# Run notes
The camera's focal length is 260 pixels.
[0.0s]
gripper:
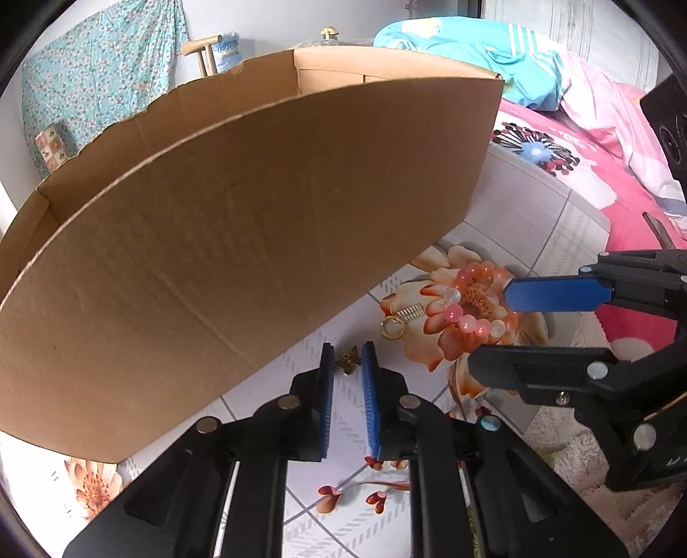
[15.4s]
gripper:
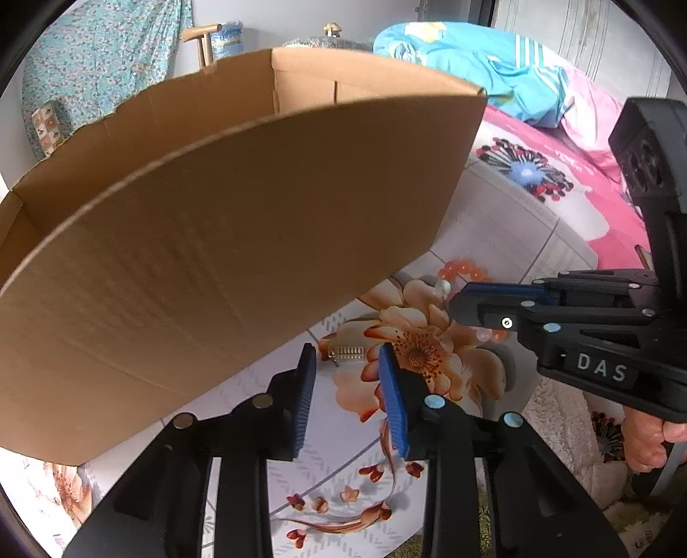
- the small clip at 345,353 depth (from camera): 131 millimetres.
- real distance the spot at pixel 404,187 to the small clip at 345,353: 84 millimetres.
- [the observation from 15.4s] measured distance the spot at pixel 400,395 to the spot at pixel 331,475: 58 millimetres.
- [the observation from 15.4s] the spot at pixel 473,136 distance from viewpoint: 94 millimetres.
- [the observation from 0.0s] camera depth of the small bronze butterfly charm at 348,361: 125 millimetres.
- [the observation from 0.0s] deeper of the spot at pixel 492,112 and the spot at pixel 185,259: The spot at pixel 492,112.
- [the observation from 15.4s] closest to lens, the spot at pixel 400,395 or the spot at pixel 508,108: The spot at pixel 400,395.
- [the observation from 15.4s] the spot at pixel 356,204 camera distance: 82 millimetres.
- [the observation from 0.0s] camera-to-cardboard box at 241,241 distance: 64 millimetres.
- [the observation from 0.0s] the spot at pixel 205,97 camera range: 168 millimetres.
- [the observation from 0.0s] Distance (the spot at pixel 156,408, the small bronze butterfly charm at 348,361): 94 millimetres.
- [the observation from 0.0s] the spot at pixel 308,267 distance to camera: 92 millimetres.
